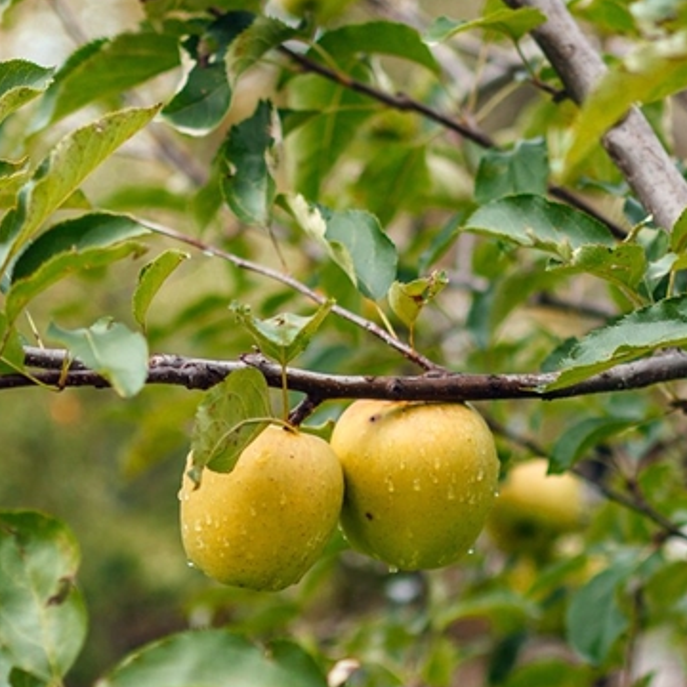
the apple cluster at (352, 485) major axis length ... 0.149 m.
